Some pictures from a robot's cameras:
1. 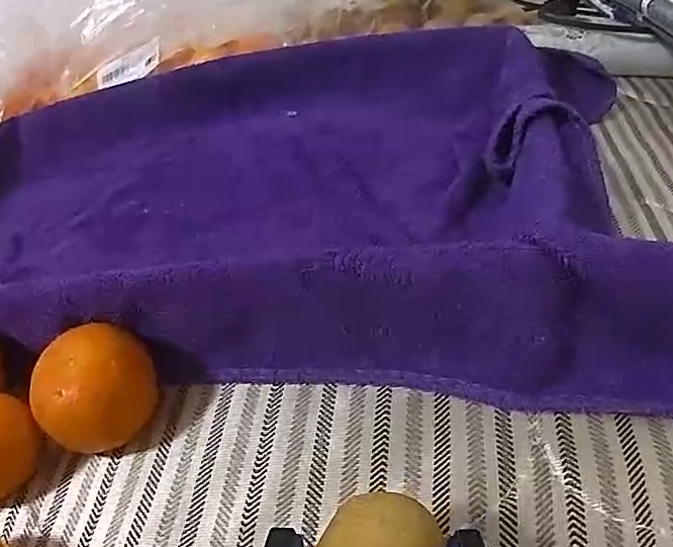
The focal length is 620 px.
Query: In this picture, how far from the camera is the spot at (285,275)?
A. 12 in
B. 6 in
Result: B. 6 in
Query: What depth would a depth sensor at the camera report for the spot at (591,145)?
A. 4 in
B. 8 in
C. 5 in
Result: B. 8 in
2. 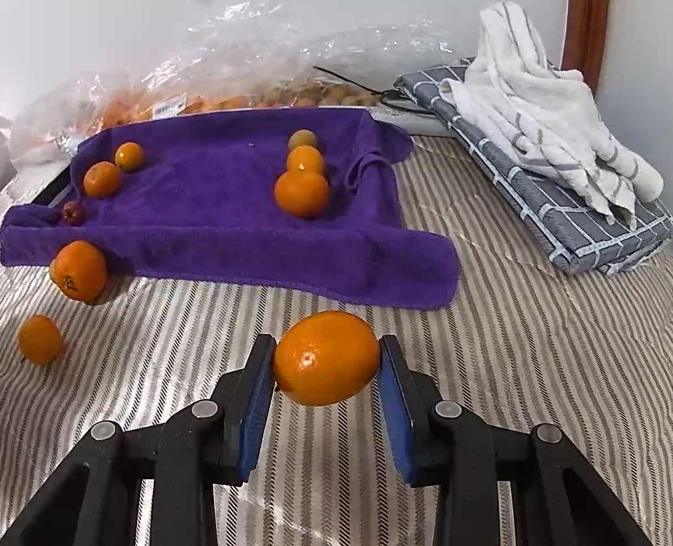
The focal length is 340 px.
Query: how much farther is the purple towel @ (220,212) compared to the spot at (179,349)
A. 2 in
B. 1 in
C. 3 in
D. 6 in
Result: C. 3 in
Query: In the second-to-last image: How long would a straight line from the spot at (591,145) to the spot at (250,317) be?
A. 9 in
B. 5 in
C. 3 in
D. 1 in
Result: B. 5 in
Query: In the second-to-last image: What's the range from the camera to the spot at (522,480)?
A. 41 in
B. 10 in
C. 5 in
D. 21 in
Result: C. 5 in
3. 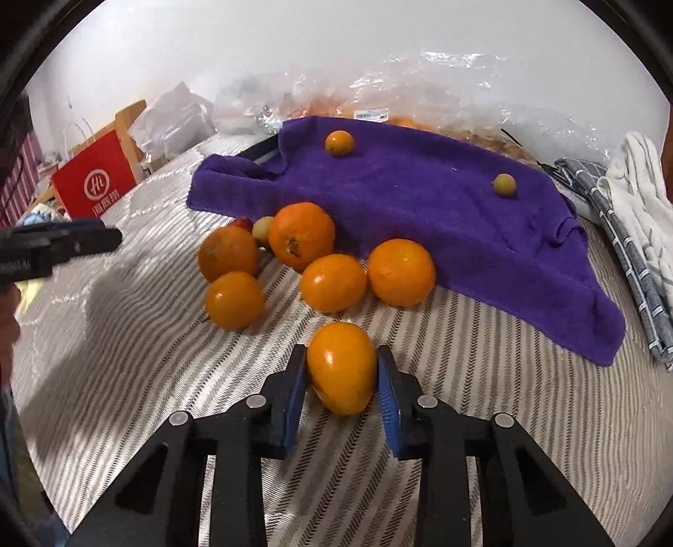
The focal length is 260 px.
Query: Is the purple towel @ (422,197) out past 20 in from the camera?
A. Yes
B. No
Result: B. No
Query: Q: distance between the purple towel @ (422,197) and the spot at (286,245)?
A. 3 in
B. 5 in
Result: B. 5 in
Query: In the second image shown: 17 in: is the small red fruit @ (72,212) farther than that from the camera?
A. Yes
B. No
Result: B. No
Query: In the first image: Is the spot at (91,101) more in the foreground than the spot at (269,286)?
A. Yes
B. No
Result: B. No
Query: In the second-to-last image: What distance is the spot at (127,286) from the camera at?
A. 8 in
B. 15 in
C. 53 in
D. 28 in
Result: A. 8 in
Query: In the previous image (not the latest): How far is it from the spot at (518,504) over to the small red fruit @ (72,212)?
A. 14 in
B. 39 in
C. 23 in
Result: A. 14 in
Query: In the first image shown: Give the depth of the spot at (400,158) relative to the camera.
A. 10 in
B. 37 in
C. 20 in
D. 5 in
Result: A. 10 in
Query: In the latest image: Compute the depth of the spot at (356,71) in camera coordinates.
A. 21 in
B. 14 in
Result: B. 14 in
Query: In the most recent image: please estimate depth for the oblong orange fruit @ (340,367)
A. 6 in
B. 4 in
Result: B. 4 in
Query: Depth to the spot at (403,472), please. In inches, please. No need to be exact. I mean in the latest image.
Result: 3 in
